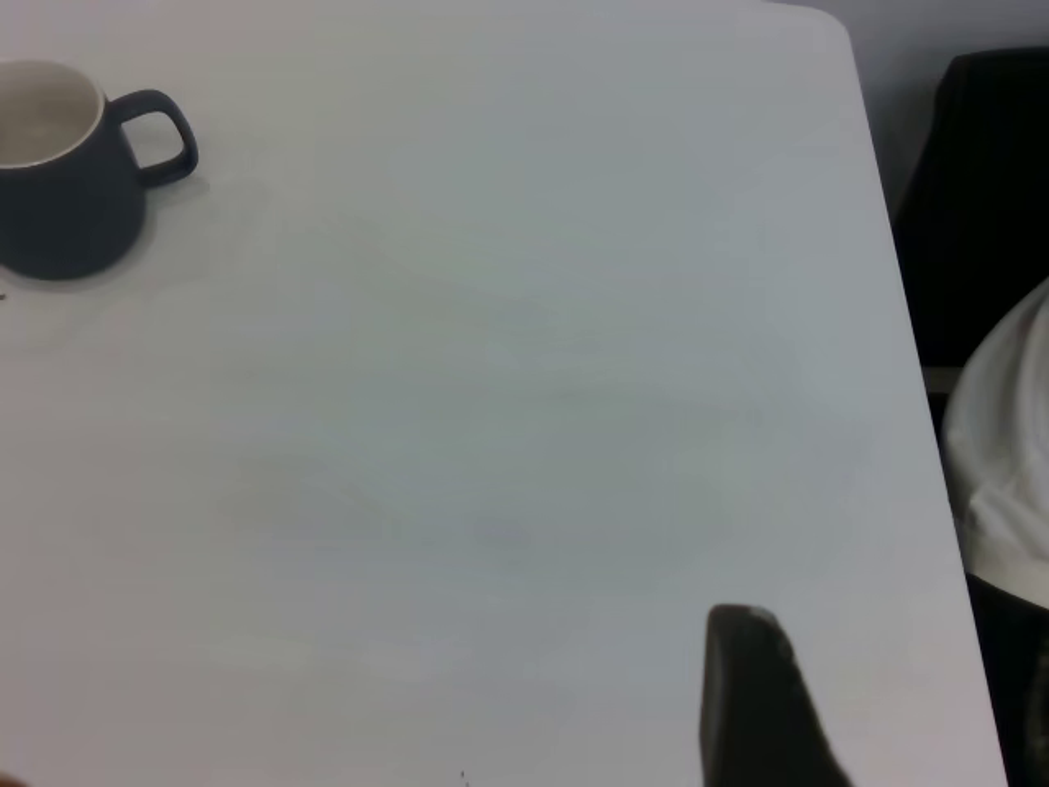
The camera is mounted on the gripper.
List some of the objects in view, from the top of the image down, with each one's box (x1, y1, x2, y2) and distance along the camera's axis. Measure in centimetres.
1. dark gray mug: [0, 61, 198, 280], 51.0 cm
2. white cloth: [944, 280, 1049, 608], 73.6 cm

